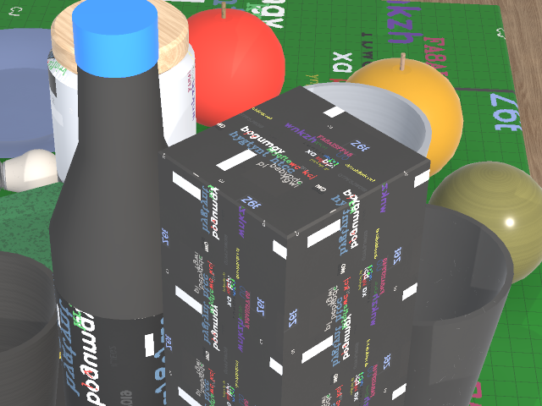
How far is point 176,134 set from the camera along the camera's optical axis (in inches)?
27.58

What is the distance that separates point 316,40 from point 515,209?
293 mm

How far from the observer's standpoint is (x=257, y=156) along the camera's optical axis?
460mm

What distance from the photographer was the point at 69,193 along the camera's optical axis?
1.664ft

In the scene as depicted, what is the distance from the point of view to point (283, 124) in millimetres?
477

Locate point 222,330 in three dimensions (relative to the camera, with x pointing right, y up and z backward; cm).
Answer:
(-1.7, -4.5, -47.8)

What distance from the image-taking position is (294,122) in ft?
1.570

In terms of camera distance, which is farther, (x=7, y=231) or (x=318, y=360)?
(x=7, y=231)

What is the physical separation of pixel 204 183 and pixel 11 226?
26.2cm

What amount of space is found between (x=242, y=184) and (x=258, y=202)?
0.011 metres

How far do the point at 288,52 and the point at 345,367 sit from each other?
459mm

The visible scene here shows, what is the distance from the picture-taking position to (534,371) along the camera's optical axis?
66.7 cm

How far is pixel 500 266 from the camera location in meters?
0.591

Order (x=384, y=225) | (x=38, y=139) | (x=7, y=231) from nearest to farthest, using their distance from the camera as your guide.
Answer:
(x=384, y=225), (x=7, y=231), (x=38, y=139)

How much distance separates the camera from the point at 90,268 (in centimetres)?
50.6

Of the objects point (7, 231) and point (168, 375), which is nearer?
point (168, 375)

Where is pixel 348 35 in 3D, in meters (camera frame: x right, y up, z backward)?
(0.054, 0.116, -0.936)

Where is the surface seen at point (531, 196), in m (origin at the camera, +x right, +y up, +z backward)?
(0.132, 0.003, -0.684)

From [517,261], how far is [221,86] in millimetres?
214

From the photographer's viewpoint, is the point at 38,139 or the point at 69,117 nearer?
the point at 69,117

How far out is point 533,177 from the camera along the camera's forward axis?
6.163 feet

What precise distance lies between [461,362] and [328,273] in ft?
0.479

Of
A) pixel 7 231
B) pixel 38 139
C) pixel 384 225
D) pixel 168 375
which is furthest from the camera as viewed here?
pixel 38 139
